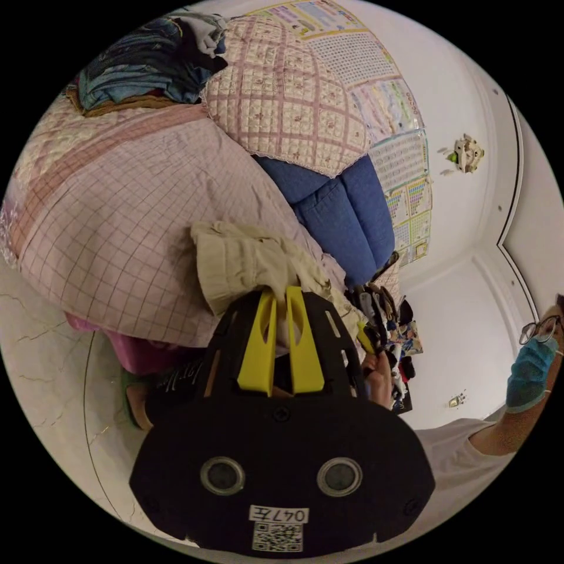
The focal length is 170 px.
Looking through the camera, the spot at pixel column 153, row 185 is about 29.0 cm away.
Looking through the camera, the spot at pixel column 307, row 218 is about 135.0 cm away.
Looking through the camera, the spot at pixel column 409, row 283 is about 363.7 cm away.
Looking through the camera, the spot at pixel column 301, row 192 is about 120.8 cm away.
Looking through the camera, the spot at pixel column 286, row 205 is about 116.4 cm away.
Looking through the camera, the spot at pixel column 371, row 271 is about 217.2 cm away.
